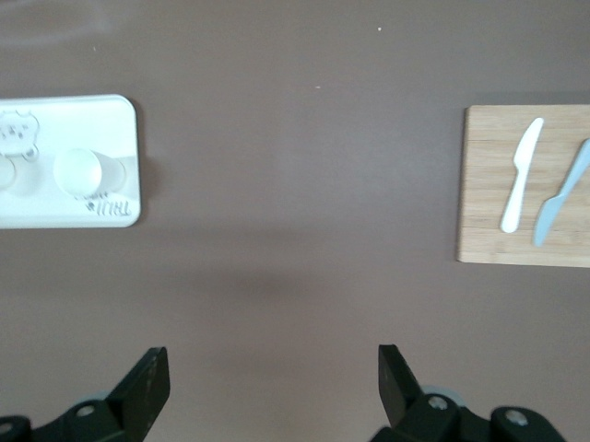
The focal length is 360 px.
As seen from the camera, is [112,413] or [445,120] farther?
[445,120]

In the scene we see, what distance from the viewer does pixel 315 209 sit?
0.579 metres

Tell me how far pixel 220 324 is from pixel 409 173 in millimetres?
403

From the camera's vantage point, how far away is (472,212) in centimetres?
54.6

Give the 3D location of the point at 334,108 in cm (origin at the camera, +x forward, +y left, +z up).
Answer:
(56.2, -5.8, 18.1)

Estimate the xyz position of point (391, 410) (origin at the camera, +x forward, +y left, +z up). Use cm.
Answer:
(12.9, -3.4, -6.9)

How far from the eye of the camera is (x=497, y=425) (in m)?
0.094

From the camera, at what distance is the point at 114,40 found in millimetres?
589

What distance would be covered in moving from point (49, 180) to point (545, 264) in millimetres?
833

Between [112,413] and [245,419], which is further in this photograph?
[245,419]

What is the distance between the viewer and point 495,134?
531mm

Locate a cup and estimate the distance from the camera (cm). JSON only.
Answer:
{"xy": [78, 170], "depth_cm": 55.2}

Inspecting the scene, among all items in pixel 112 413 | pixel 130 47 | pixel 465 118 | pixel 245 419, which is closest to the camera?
pixel 112 413

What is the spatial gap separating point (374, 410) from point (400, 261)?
0.258 meters

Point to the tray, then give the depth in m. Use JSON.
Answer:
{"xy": [112, 121], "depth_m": 0.599}

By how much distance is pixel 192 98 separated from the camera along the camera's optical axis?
58.5 centimetres

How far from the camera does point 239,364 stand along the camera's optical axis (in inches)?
24.29

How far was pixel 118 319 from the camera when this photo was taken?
63.4 cm

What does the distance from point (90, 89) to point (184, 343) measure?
46.7 centimetres
